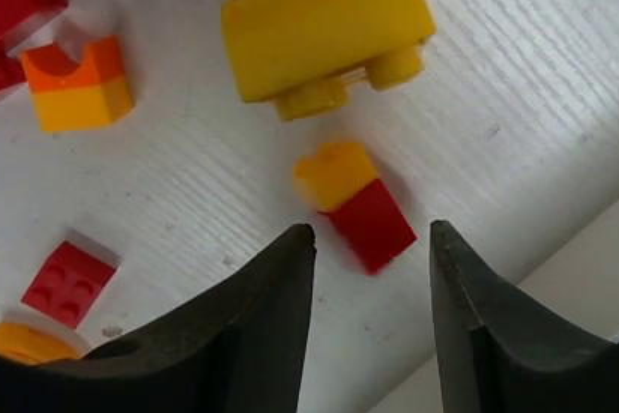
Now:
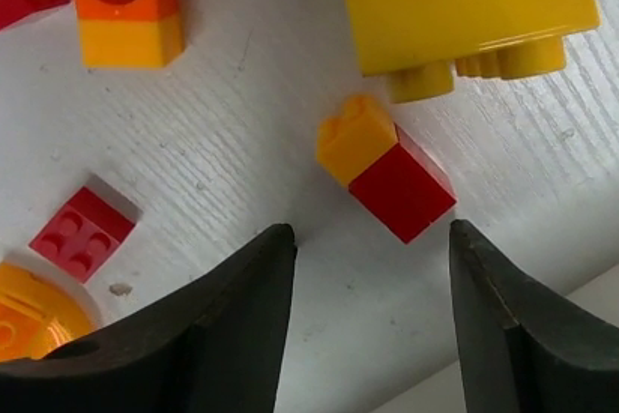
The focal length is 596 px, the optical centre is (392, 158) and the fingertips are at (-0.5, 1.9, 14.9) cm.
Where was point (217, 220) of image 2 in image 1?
[189, 254]
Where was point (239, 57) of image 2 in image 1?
[184, 105]
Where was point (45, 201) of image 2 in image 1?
[31, 260]
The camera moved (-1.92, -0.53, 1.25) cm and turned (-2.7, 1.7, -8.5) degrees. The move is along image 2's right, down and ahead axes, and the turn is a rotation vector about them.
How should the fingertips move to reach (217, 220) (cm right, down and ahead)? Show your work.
Same point in image 1: (189, 254)
Lens distortion: small
With the camera's turn undone = (189, 254) rotated by (2.7, -1.7, 8.5) degrees = (160, 194)
Parallax in x = 160 − 217 = -57 px
Pixels from centre = 160 − 392 = -232 px
Depth = (focal length × move right − pixels from centre × move ahead) ÷ parallax = (596 × (-1.92) − (-232) × 1.25) ÷ (-57) = (-1144.32 − (-290)) ÷ (-57) = -854.32 ÷ (-57) = 15.0 cm
Right of the camera = (x − centre x) × depth ÷ focal length = (217 − 392) × 15.0 ÷ 596 = -4.4 cm
Down from the camera = (y − centre y) × depth ÷ focal length = (220 − 158) × 15.0 ÷ 596 = 1.6 cm
Offset = (right, down, depth) − fingertips = (-4.4, 1.6, 15.0) − (-0.5, 1.9, 14.9) = (-3.9, -0.3, 0.1) cm
Would the fingertips close on that exact spot? maybe
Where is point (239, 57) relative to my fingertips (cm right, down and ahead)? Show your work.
Same point in image 1: (184, 105)
Lens distortion: small
With the camera's turn undone = (184, 105) rotated by (2.7, -1.7, 8.5) degrees = (175, 44)
Parallax in x = 175 − 239 = -64 px
Pixels from centre = 175 − 392 = -217 px
Depth = (focal length × move right − pixels from centre × move ahead) ÷ parallax = (596 × (-1.92) − (-217) × 1.25) ÷ (-64) = (-1144.32 − (-271.25)) ÷ (-64) = -873.07 ÷ (-64) = 13.6 cm
Right of the camera = (x − centre x) × depth ÷ focal length = (239 − 392) × 13.6 ÷ 596 = -3.5 cm
Down from the camera = (y − centre y) × depth ÷ focal length = (57 − 158) × 13.6 ÷ 596 = -2.3 cm
Offset = (right, down, depth) − fingertips = (-3.5, -2.3, 13.6) − (-0.5, 1.9, 14.9) = (-3.0, -4.2, -1.3) cm
Would the fingertips close on that exact spot? no
